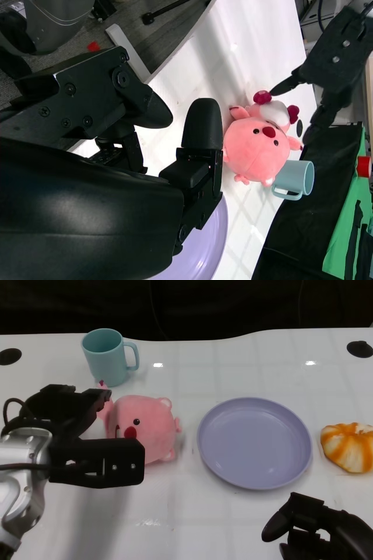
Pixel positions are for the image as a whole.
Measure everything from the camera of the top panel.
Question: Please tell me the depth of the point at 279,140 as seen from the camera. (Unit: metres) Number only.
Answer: 0.409

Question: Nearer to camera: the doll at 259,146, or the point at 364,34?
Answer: point at 364,34

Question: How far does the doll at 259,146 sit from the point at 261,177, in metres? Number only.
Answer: 0.059

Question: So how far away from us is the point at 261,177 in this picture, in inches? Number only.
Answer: 16.1

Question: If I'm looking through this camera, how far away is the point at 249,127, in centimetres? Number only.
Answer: 41.0

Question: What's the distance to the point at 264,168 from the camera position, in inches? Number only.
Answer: 15.8

